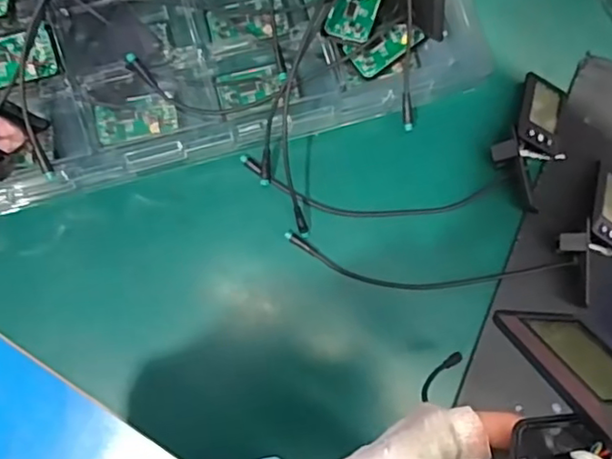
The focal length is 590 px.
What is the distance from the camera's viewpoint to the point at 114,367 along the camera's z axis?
0.537 m

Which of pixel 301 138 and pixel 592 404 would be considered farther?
pixel 301 138

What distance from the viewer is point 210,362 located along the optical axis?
564 mm

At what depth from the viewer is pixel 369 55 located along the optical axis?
0.564 metres

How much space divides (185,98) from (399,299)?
28.2 cm

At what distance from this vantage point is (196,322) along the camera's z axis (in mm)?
565

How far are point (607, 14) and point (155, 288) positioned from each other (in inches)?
20.77

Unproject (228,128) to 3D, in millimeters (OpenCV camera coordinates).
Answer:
(-74, -94, 568)

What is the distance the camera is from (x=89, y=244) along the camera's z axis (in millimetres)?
557

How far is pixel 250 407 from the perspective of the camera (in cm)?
56.6

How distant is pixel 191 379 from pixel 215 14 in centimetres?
35.1

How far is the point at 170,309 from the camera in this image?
559 millimetres

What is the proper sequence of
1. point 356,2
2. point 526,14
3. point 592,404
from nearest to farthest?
point 592,404
point 356,2
point 526,14

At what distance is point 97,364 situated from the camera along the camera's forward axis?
53.6 centimetres

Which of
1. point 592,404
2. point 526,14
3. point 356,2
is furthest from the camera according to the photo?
point 526,14

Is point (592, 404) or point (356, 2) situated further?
point (356, 2)

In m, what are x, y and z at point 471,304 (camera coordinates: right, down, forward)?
(0.159, 0.073, 0.568)

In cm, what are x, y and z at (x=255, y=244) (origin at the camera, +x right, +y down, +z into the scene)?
(-5.0, 1.5, 57.6)

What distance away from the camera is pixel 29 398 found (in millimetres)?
1285

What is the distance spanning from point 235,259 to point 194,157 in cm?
10.4

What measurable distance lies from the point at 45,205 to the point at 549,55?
0.518 meters

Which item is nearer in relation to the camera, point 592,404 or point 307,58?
point 592,404

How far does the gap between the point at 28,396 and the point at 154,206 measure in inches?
37.23
